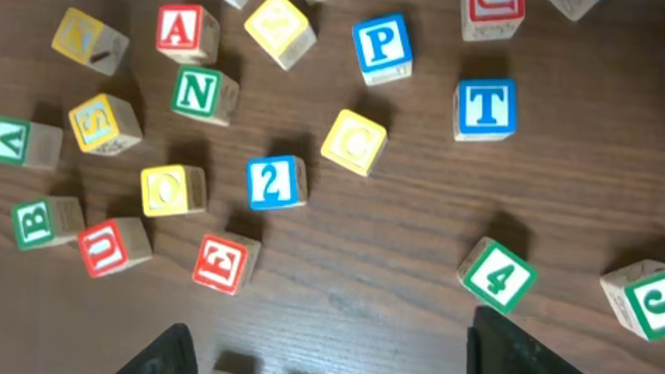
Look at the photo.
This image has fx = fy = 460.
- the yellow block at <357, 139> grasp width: 3 centimeters
